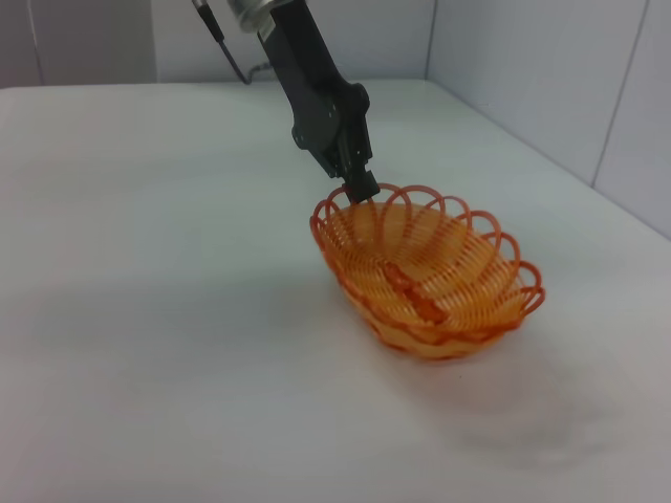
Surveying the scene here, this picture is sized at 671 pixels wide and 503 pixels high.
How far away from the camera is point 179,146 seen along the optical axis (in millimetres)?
682

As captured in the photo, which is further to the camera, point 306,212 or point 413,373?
point 306,212

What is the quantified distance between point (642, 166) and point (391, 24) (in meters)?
0.465

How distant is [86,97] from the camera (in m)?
0.785

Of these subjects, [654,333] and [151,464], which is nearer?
[151,464]

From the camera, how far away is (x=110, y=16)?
956mm

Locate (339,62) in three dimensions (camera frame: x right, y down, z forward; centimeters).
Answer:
(-0.5, -28.0, 93.4)

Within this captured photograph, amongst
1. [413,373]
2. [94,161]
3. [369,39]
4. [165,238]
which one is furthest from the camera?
[369,39]

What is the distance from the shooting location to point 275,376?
387 mm

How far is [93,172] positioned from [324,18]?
437mm

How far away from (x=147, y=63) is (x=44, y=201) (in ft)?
1.405

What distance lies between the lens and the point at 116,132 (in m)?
0.697

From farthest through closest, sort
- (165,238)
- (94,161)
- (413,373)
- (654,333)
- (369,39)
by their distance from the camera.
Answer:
1. (369,39)
2. (94,161)
3. (165,238)
4. (654,333)
5. (413,373)

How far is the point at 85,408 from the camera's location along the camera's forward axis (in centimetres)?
35.4

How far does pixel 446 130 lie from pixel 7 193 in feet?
1.607

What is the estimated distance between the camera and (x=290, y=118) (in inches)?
30.72

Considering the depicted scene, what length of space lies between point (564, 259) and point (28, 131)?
21.87 inches

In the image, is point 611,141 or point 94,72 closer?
point 611,141

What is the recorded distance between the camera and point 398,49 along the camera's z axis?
955mm

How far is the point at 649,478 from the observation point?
34.4cm

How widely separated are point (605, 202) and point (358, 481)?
439 millimetres

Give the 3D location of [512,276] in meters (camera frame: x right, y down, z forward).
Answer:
(0.118, 0.016, 0.443)

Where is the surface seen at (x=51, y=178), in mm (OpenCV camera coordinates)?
(-267, -68, 590)
